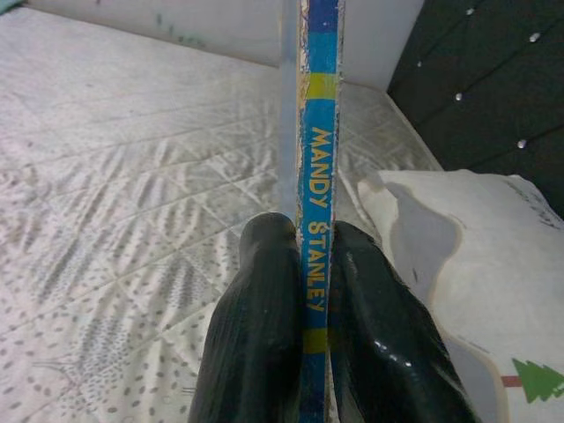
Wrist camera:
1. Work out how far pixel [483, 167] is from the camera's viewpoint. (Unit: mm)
Pixel [483, 167] sits about 859 mm away.
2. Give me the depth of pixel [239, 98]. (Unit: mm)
Looks like 1011 mm.
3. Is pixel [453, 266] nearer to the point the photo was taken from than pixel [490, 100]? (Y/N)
Y
